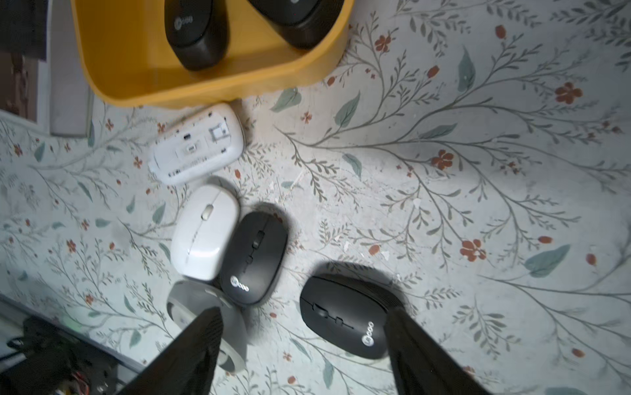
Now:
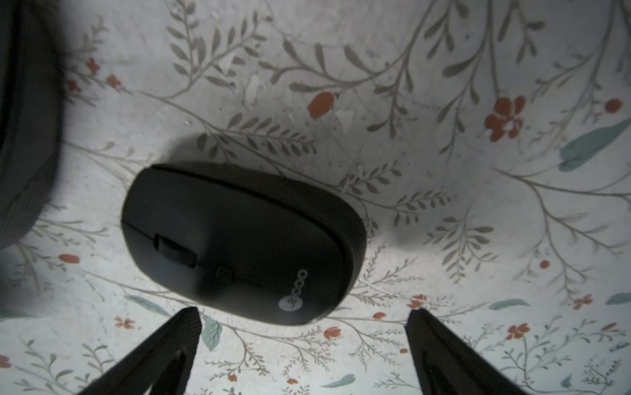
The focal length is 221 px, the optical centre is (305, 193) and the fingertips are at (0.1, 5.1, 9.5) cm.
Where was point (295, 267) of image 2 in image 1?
[367, 320]
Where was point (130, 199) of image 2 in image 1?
[304, 289]
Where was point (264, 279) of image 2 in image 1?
[355, 325]
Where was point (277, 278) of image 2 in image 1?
[360, 325]
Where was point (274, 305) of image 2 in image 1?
[360, 340]
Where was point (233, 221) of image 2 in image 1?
[342, 299]
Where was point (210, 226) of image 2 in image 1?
[333, 301]
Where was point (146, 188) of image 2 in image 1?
[310, 285]
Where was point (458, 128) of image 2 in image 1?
[445, 255]
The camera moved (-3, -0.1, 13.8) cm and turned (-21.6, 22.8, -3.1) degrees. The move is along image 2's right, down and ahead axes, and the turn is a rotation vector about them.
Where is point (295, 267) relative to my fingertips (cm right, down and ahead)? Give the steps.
Same point in image 1: (367, 320)
Lens distortion: small, but non-square pixels can throw off triangulation
Depth by eye ≈ 7.9 cm
Right of the camera ≈ -0.4 cm
Down from the camera ≈ 2.5 cm
Offset = (right, down, depth) - fingertips = (-0.4, 2.5, 7.9) - (0.1, 5.1, 9.5) = (-0.5, -2.6, -1.6) cm
Between the fingers? no
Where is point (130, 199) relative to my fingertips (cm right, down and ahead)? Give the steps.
Same point in image 1: (304, 289)
Lens distortion: small
With the camera's turn undone = (304, 289) rotated by (21.6, -22.8, 3.1) degrees = (211, 201)
Disparity in x = 211 - 130 = 81 px
Pixels from centre = 211 - 305 = -94 px
Depth = (focal length * move right - pixels from centre * move ahead) / disparity = (221 * (-3) - (-94) * 13.8) / 81 = (-663 - (-1297.2)) / 81 = 634.2 / 81 = 7.8 cm
Right of the camera = (x - centre x) * depth / focal length = (130 - 305) * 7.8 / 221 = -6.2 cm
Down from the camera = (y - centre y) * depth / focal length = (199 - 193) * 7.8 / 221 = 0.2 cm
Offset = (right, down, depth) - fingertips = (-6.2, 0.2, 7.8) - (0.1, 5.1, 9.5) = (-6.3, -4.9, -1.7) cm
Between the fingers? no
